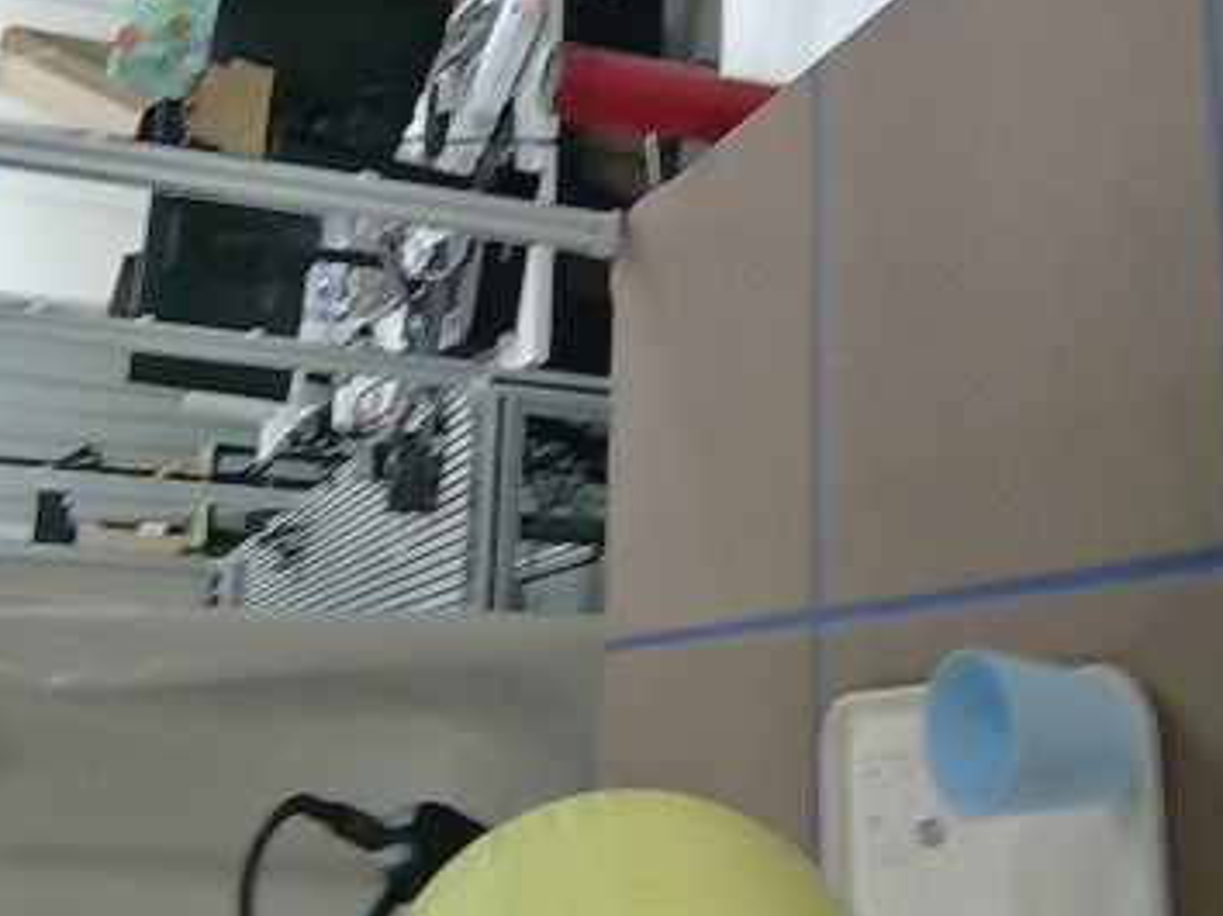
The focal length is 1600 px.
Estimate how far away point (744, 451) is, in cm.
121.2
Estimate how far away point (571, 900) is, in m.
0.256
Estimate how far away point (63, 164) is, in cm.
138.0
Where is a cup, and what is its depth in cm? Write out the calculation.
Location: (1024, 734)
Endpoints: (924, 734), (1148, 734)
Apparent size = 1148 - 924 = 224 px
Actual size: about 10.3 cm
Depth = focal length * actual size / apparent size = 1600 * 10.3 / 224 = 73.6 cm
